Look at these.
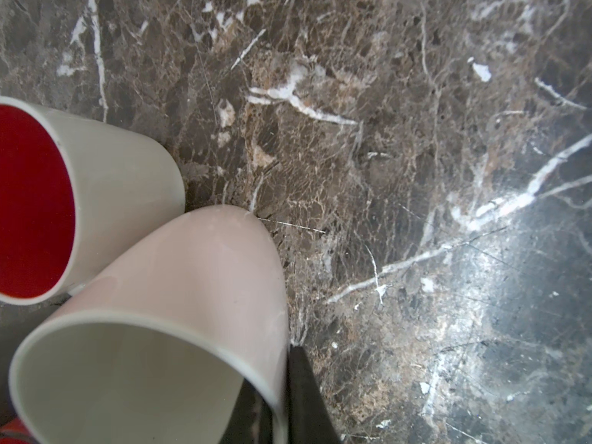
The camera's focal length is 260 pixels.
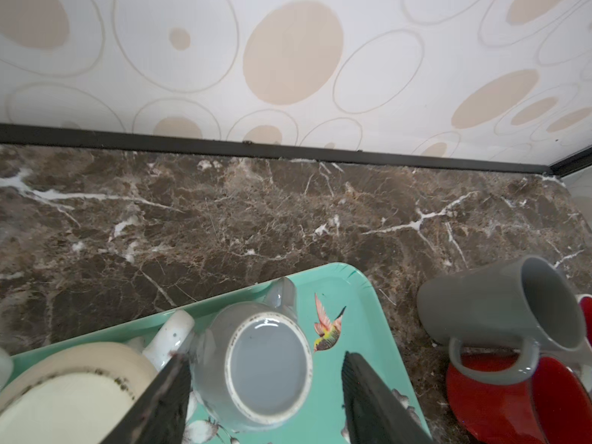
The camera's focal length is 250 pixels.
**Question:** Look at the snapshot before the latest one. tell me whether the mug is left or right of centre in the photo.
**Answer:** left

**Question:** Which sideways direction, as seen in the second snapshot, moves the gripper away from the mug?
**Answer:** left

